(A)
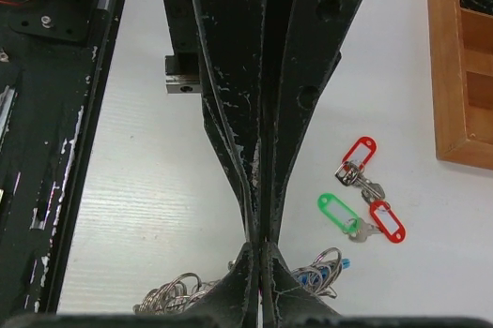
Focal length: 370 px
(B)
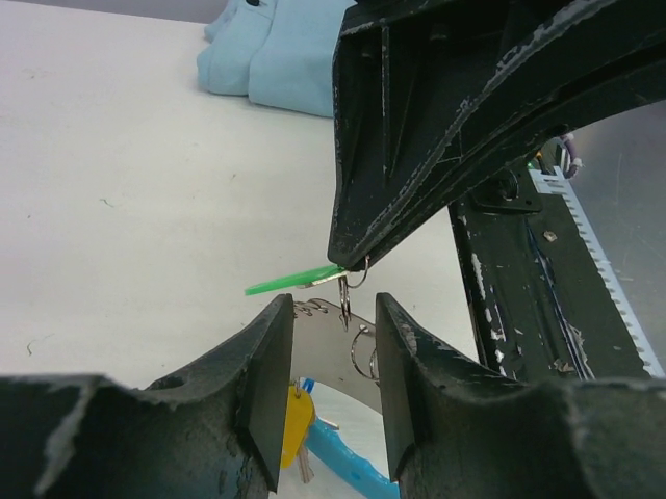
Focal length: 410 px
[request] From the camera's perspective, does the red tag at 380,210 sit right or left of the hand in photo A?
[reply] right
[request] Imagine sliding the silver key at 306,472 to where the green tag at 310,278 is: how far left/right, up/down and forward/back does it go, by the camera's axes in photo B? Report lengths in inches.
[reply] 0 to the right / 5 up / 3 back
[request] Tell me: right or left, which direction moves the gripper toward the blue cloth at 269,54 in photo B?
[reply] left
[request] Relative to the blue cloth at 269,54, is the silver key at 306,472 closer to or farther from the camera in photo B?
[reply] closer
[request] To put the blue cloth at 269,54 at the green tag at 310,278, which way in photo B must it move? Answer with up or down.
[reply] down
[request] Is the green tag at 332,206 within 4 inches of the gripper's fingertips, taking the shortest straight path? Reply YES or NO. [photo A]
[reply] NO
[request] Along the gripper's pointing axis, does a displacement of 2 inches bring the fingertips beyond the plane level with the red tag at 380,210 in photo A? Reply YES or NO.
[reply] NO
